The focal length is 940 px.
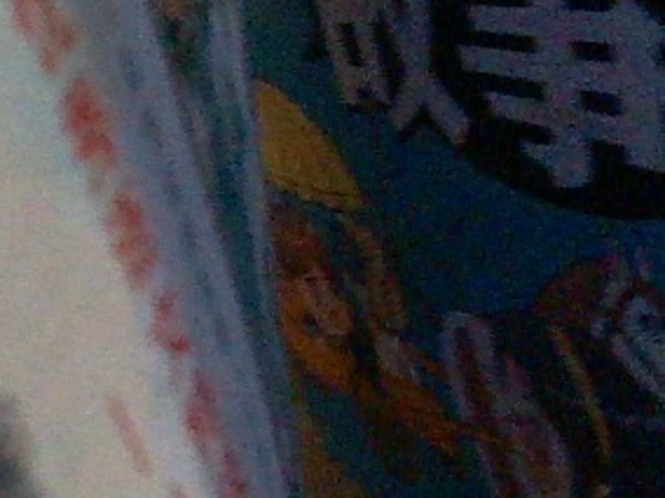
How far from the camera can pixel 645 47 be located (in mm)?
91

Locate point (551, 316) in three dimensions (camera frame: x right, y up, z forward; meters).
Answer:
(0.027, -0.009, 0.125)

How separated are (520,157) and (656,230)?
20 millimetres

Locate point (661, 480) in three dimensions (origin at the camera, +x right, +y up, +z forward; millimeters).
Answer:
(39, -28, 119)

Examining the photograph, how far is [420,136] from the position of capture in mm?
134

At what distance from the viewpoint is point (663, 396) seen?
0.366 feet

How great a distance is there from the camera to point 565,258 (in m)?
0.116

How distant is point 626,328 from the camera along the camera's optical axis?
4.40 inches

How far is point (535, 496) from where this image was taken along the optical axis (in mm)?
153

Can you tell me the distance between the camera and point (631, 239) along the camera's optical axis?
104 mm

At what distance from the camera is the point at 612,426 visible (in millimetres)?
123

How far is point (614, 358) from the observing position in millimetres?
116

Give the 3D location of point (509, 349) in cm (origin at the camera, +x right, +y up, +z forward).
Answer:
(2.5, -1.5, 13.9)
